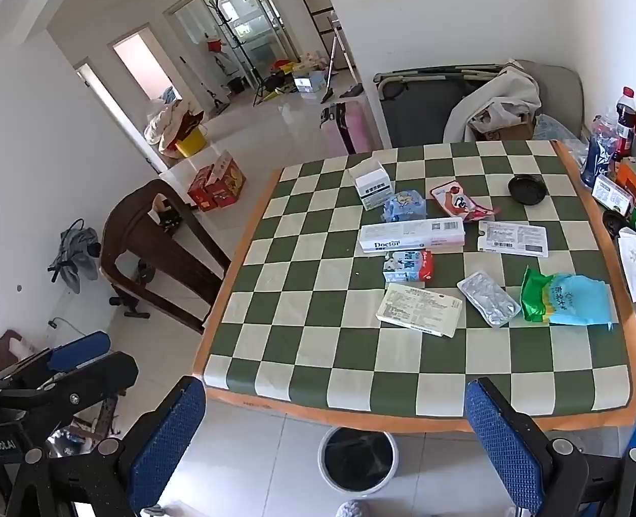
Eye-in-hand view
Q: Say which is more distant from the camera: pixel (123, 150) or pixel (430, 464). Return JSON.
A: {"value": "pixel (123, 150)"}
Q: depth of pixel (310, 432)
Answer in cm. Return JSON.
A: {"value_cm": 109.5}
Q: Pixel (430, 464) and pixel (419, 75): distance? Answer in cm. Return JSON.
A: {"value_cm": 151.1}
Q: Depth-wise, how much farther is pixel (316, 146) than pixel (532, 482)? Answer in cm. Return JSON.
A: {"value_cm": 234.8}
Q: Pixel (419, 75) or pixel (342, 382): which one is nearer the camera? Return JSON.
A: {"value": "pixel (342, 382)"}
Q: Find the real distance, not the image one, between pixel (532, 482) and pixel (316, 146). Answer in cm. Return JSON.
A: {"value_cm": 254.0}
